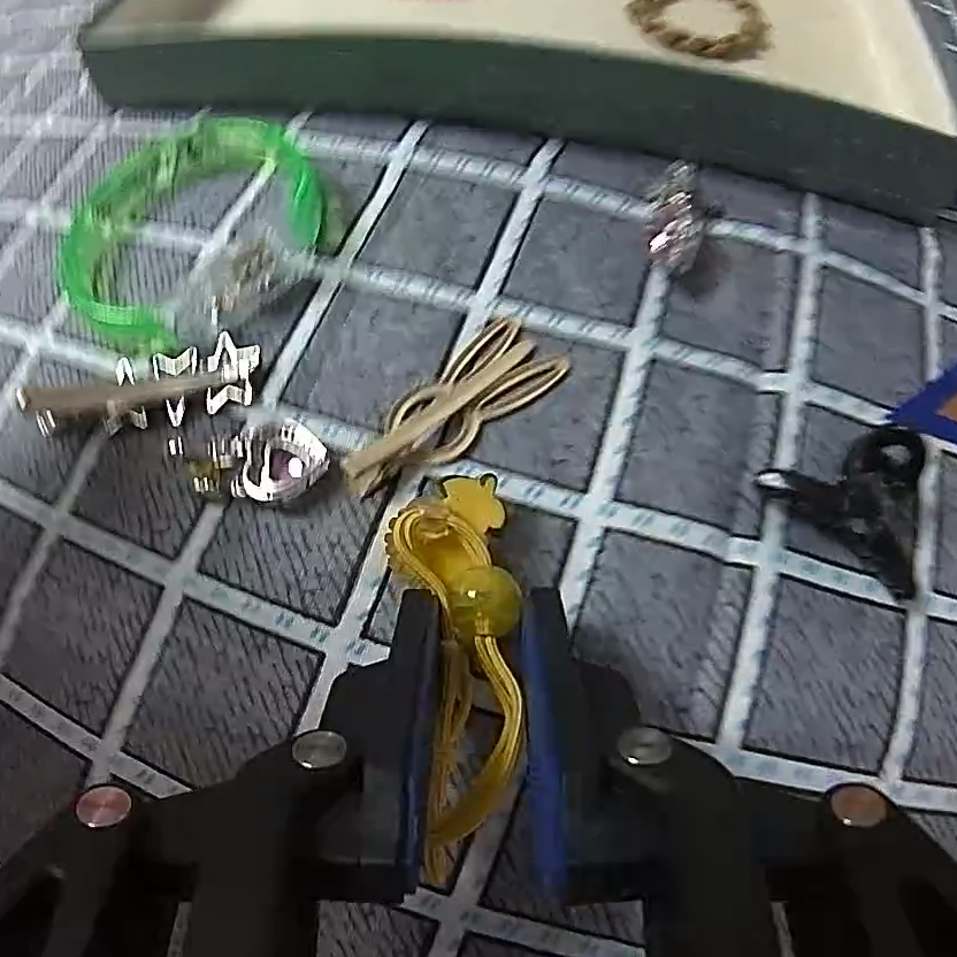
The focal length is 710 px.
To keep a napkin apart from the heart pendant, which side of the photo, left or right, should it be placed on?
Right

Which would a vertical shutter slit moving right-to-left across the frame expose last, the heart pendant or the beige clip near (460, 406)?
The heart pendant

Which is horizontally closer to the image's left edge, the silver star clip near (150, 389) or the beige clip near (460, 406)?
The silver star clip

Tapping the silver star clip near (150, 389) on its right edge sends it which way, toward the centre or away from the centre of the image?
Away from the centre

